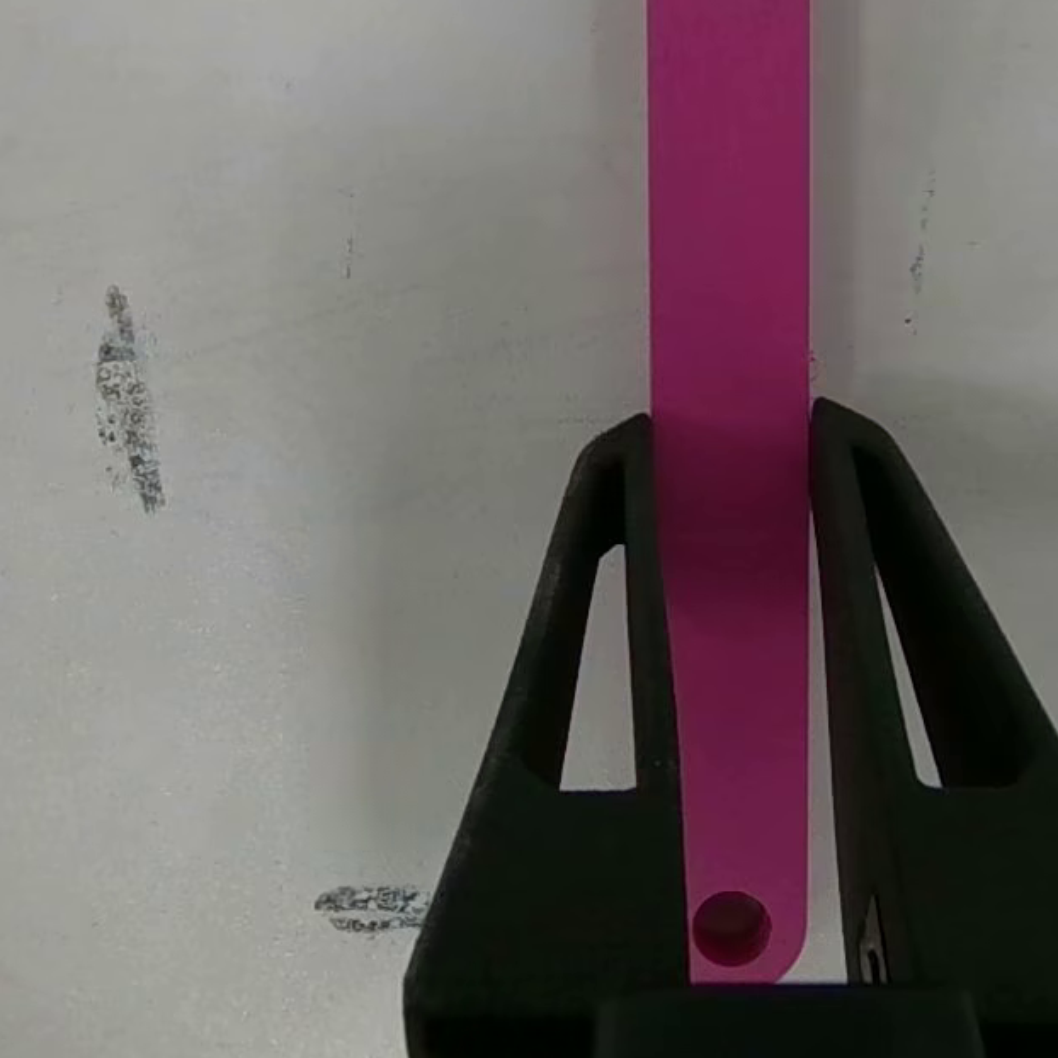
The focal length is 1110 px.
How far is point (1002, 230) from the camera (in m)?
0.13
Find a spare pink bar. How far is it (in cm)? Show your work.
Location: (730, 381)
Edge pixels: (652, 427), (808, 426)
Apparent size = sqrt((808 - 652)^2 + (427 - 426)^2) = 156 px
Physical size: about 1.7 cm
Distance = focal length * physical size / apparent size = 1110 * 1.7 / 156 = 12.1 cm
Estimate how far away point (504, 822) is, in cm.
8.5
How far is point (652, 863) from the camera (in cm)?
8.1
